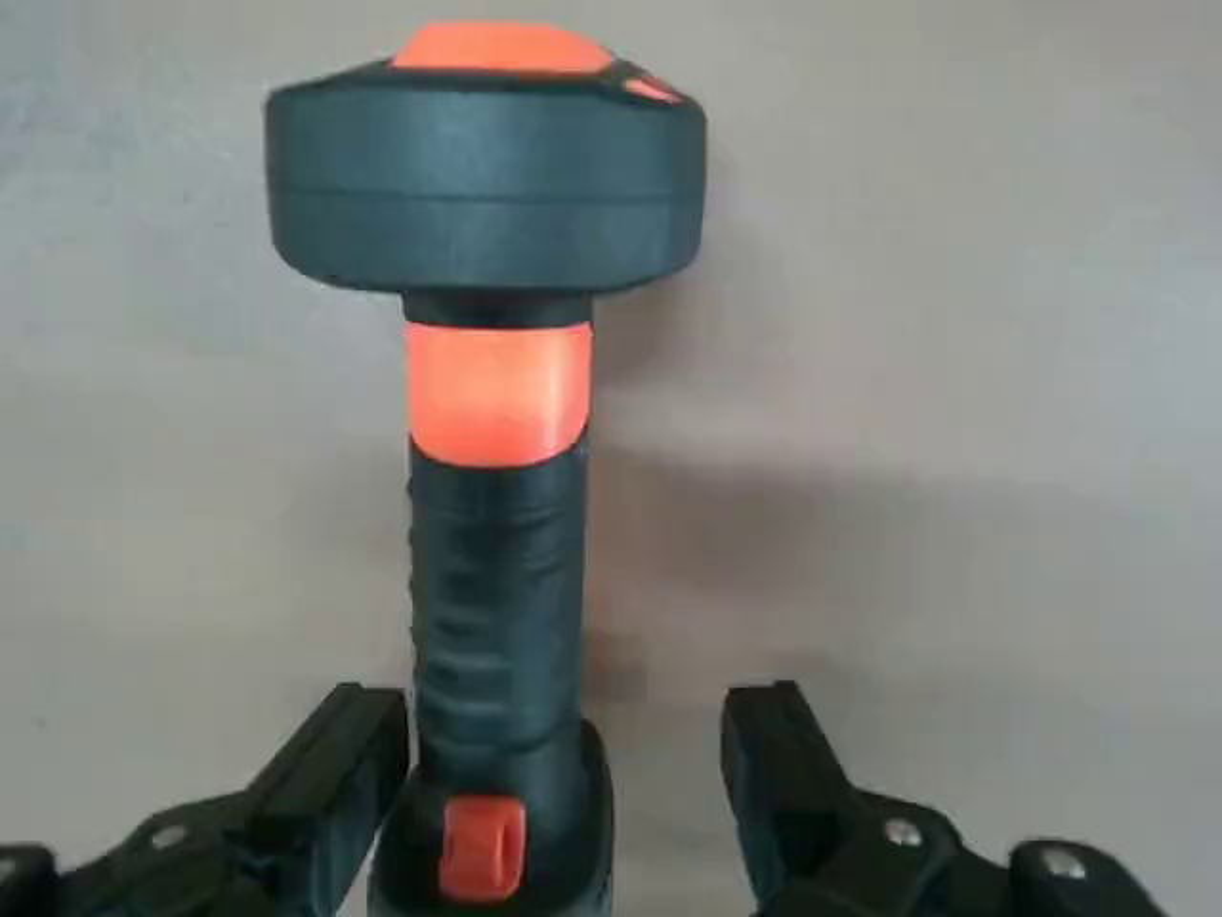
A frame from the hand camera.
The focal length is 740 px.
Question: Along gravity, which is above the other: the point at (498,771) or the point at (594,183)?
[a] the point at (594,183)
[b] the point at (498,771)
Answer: [a] the point at (594,183)

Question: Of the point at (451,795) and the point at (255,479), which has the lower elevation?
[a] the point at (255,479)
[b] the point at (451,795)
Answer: [a] the point at (255,479)

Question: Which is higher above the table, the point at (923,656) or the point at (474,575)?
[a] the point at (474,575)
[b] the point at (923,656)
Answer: [a] the point at (474,575)

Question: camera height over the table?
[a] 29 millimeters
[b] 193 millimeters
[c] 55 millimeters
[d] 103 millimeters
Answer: [b] 193 millimeters

